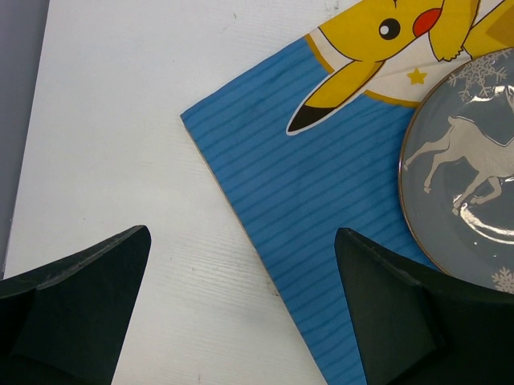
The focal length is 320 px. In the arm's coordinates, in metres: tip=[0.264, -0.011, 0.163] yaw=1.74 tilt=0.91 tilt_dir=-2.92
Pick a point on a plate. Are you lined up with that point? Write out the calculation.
Plate: pixel (458, 150)
Going straight down, the gripper lands at: (259, 219)
Gap right in the image: about 0.175 m
Gap up in the image: about 0.062 m
Image right, in the arm's axes = (cos(yaw), sin(yaw)) = (cos(1.74), sin(1.74)) = (-0.168, 0.986)
Image up, in the arm's axes = (-sin(yaw), cos(yaw)) = (-0.986, -0.168)
Move = gap right * image right + gap up * image up = 0.175 * (-0.168, 0.986) + 0.062 * (-0.986, -0.168) = (-0.091, 0.162) m
Goal = tip + move = (0.264, -0.011) + (-0.091, 0.162) = (0.173, 0.151) m
Length of the move = sqrt((-0.091)^2 + 0.162^2) = 0.186 m
Lined up (within 0.02 m)? 0.186 >= 0.02, so no
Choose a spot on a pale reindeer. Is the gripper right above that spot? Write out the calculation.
Pale reindeer: pixel (491, 158)
Going straight down, the gripper lands at: (259, 219)
Gap right in the image: about 0.204 m
Gap up in the image: about 0.055 m
Image right, in the arm's axes = (cos(yaw), sin(yaw)) = (cos(1.74), sin(1.74)) = (-0.168, 0.986)
Image up, in the arm's axes = (-sin(yaw), cos(yaw)) = (-0.986, -0.168)
Move = gap right * image right + gap up * image up = 0.204 * (-0.168, 0.986) + 0.055 * (-0.986, -0.168) = (-0.089, 0.192) m
Goal = tip + move = (0.264, -0.011) + (-0.089, 0.192) = (0.175, 0.181) m
Length of the move = sqrt((-0.089)^2 + 0.192^2) = 0.212 m
Lined up (within 0.02 m)? 0.212 >= 0.02, so no
